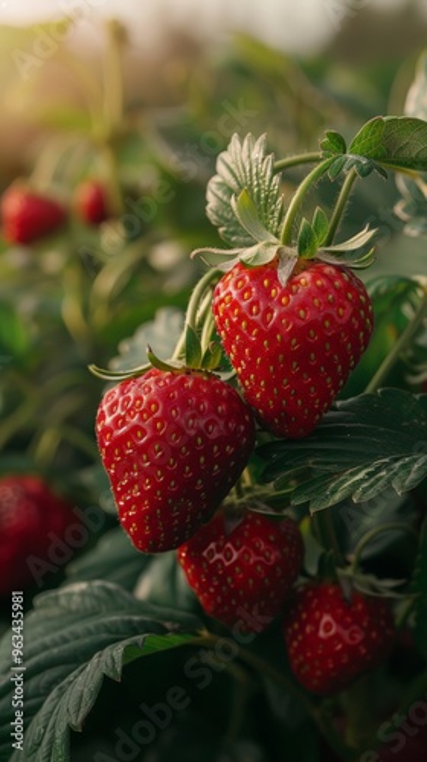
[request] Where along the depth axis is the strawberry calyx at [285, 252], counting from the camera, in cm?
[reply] 31.8cm
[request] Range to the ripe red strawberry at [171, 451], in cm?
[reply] 32.2cm
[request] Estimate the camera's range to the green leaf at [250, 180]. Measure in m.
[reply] 0.325m
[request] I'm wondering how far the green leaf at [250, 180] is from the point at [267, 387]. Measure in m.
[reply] 0.045m
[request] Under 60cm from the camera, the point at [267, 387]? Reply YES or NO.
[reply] YES
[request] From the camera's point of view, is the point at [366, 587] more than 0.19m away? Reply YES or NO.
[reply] YES
